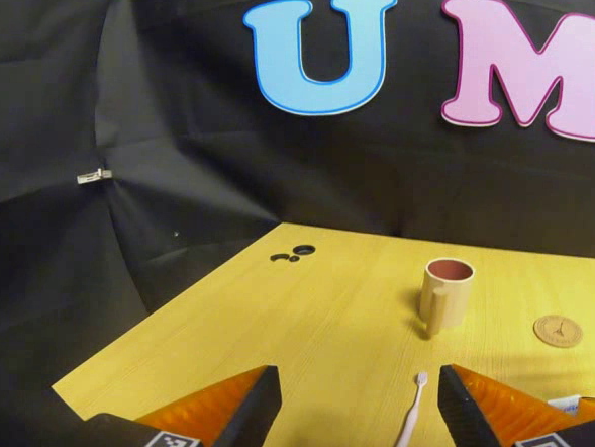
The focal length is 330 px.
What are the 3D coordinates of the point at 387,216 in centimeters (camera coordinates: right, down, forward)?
(21.1, -1.8, 74.0)

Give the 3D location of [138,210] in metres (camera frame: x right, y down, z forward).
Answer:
(-0.418, -0.037, 0.775)

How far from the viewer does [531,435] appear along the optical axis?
0.202 feet

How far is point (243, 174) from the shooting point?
2.590 ft

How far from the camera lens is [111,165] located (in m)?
0.728

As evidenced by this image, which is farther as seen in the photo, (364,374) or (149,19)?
(149,19)

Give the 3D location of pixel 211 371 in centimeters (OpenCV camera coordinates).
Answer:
(-13.2, 23.3, 40.5)

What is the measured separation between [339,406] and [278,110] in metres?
0.644

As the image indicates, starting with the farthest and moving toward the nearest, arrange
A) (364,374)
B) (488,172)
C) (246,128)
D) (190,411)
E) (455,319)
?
(246,128) → (488,172) → (455,319) → (364,374) → (190,411)

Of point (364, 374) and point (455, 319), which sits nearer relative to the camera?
point (364, 374)

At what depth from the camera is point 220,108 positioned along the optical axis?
0.719m

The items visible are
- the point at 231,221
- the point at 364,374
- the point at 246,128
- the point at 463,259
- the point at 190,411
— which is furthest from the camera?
the point at 231,221

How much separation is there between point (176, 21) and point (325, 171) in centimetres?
60.5

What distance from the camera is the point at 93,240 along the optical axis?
0.702 metres

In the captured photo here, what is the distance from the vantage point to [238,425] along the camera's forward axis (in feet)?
0.308

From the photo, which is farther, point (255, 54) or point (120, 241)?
point (120, 241)

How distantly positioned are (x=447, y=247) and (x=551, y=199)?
0.911ft

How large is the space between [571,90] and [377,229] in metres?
0.575

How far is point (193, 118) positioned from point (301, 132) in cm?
28.4

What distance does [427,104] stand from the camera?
54.6cm

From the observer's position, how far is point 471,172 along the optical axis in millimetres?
586

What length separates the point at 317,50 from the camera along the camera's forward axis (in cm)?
56.2

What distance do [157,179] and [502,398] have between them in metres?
0.837
